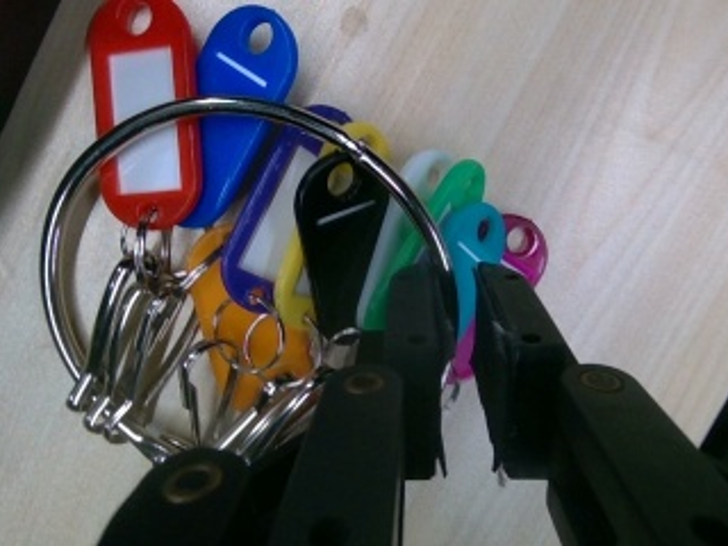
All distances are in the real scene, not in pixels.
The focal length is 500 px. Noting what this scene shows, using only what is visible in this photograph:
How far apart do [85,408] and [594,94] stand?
146mm

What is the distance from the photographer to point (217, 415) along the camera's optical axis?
4.86 inches

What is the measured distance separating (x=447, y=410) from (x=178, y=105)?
9.8 cm

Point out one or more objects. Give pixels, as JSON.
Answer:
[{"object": "large silver key ring", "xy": [96, 205]}]

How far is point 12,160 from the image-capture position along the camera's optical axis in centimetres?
10.8

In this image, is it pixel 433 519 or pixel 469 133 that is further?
pixel 433 519

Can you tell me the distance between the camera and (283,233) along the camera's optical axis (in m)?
0.109

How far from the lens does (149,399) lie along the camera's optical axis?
0.398 feet

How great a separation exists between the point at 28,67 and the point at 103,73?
14 millimetres

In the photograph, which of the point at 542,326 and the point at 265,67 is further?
the point at 265,67

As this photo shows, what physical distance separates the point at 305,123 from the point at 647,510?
0.256 feet

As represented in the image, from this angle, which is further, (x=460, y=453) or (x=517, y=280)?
(x=460, y=453)

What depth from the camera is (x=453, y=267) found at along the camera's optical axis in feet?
0.311

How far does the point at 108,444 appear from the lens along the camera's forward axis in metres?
0.122

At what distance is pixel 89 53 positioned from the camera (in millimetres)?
105

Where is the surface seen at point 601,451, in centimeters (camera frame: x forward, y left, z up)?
(5.5, -2.8, -2.1)

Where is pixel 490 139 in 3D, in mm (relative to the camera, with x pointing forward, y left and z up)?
(121, -32, 33)

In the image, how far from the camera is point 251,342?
0.367 ft
